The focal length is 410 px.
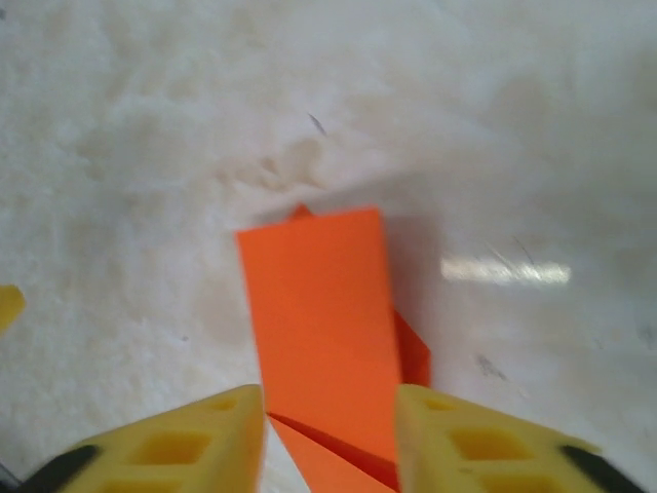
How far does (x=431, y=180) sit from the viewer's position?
0.167 m

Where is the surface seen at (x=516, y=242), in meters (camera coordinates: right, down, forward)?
(0.069, -0.003, 0.148)

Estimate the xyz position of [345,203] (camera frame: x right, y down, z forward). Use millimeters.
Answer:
(8, -22, 189)

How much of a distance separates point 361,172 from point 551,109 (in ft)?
0.257

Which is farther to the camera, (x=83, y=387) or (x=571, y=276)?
(x=83, y=387)

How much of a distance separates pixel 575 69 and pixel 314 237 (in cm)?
11.1

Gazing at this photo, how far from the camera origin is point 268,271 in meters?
0.181

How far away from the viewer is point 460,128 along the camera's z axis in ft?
0.528

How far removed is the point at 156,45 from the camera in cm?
27.7

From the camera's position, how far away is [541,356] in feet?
0.467

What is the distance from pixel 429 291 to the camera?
166mm

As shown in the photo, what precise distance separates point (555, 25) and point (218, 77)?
0.178 metres

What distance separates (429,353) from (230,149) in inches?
6.13

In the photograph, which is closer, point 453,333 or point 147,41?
point 453,333

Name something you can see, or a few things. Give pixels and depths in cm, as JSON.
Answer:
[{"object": "paper plane", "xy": [320, 318], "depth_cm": 16.4}]

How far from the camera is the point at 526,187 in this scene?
0.483 feet

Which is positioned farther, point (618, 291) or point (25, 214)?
point (25, 214)

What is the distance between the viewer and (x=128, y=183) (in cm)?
28.9
